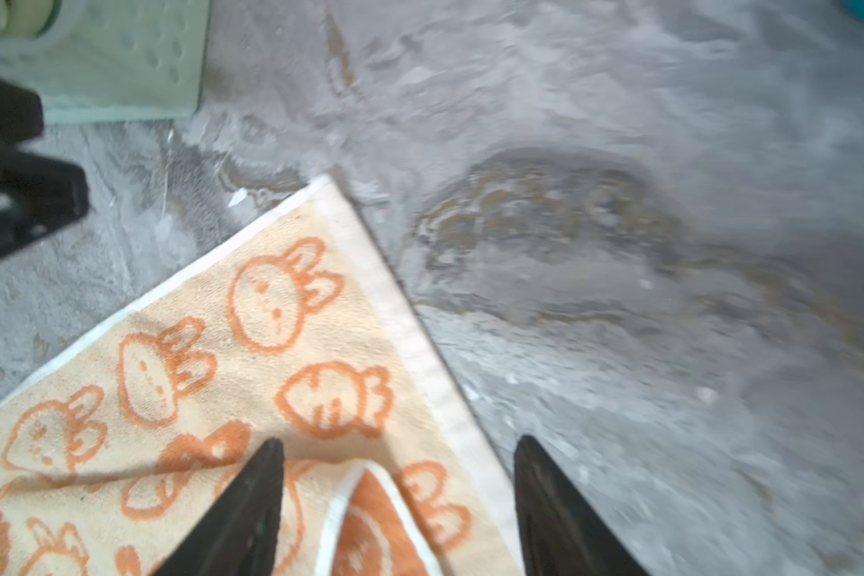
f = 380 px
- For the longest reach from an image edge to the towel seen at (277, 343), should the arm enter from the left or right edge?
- Right.
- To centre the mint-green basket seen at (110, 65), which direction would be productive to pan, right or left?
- Left.
